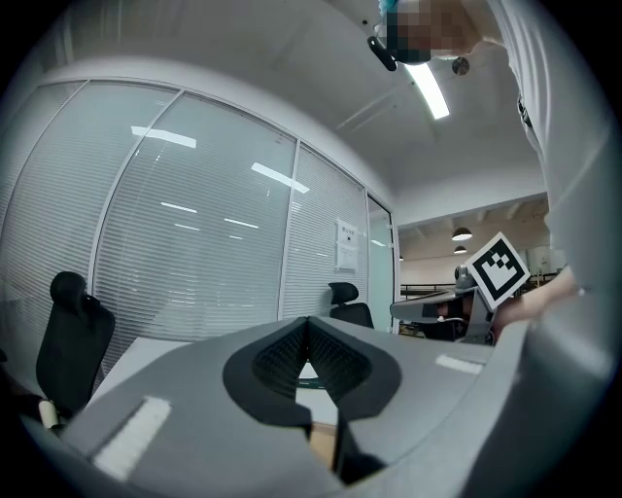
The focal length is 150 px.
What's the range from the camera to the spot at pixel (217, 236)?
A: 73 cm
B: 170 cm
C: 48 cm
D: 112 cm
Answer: A: 73 cm
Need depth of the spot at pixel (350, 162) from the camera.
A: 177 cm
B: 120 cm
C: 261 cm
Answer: A: 177 cm
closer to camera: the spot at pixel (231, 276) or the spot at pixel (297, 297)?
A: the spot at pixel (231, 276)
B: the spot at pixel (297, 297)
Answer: A: the spot at pixel (231, 276)
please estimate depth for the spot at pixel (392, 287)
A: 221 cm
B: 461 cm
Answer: A: 221 cm
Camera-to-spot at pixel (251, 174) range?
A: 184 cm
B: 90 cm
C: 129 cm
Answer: B: 90 cm
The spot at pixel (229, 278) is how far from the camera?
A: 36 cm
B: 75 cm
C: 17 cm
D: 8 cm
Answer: B: 75 cm
